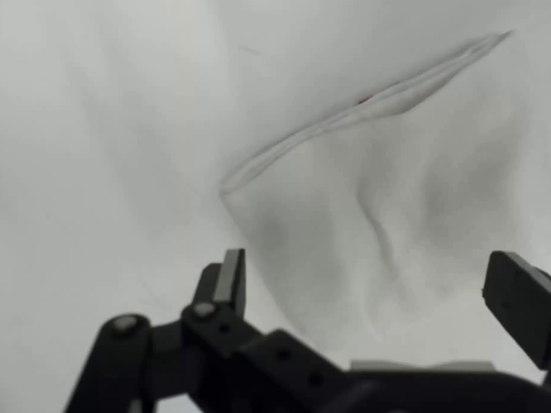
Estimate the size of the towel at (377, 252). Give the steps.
Actual size ~ 20.1 cm
Opposite edges: (278, 305), (548, 163)
Size in the image = sqrt((548 - 278)**2 + (305 - 163)**2) = 305 px
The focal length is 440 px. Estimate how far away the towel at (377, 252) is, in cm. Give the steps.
Distance from the camera = focal length * actual size / size in the image = 440 * 20.1 / 305 = 29.0 cm
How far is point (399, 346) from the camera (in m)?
0.335
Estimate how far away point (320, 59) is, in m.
0.256
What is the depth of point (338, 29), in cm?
24.9
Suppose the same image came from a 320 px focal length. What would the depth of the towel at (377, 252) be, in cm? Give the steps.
Distance from the camera = focal length * actual size / size in the image = 320 * 20.1 / 305 = 21.1 cm
